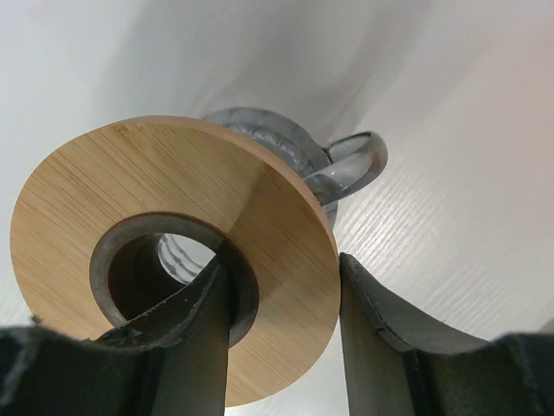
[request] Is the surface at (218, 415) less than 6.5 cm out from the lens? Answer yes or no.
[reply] No.
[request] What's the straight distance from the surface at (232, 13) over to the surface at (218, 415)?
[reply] Straight line: 20.8 cm.
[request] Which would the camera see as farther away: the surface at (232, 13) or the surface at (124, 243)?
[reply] The surface at (232, 13) is further.
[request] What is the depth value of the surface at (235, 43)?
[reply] Maybe 22.5 cm.
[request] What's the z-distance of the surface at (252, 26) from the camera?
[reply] Somewhere near 22.1 cm.
